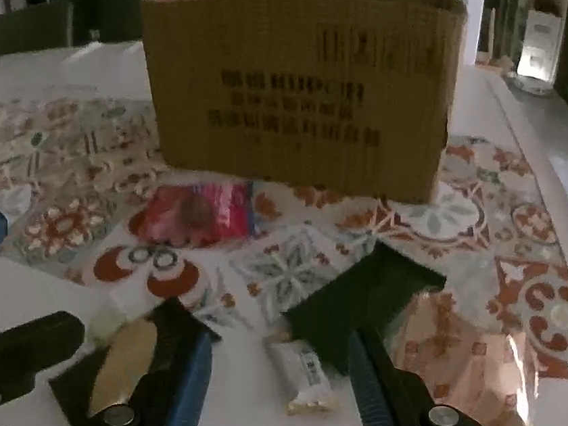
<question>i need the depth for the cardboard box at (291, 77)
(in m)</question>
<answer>0.27</answer>
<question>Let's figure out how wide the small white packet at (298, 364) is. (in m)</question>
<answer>0.02</answer>
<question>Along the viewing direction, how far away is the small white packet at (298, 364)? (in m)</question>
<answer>0.19</answer>
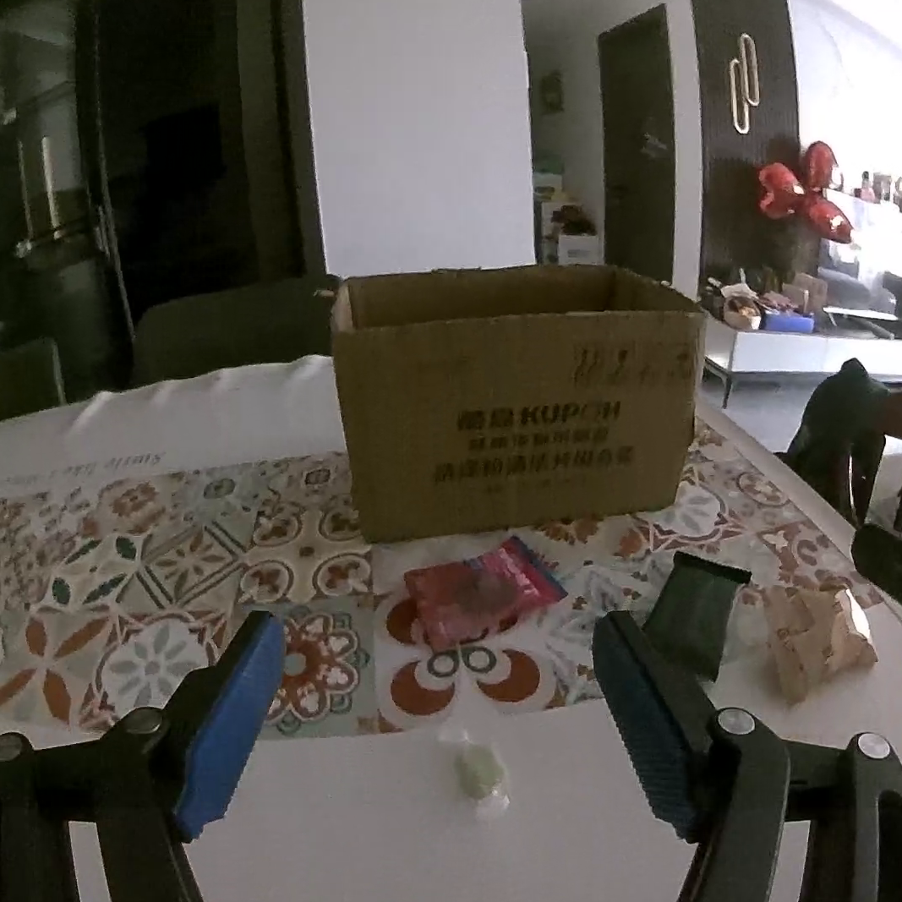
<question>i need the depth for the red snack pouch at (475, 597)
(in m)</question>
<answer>0.28</answer>
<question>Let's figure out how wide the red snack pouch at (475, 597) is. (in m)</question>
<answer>0.04</answer>
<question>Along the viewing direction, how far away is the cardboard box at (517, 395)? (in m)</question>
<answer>0.29</answer>
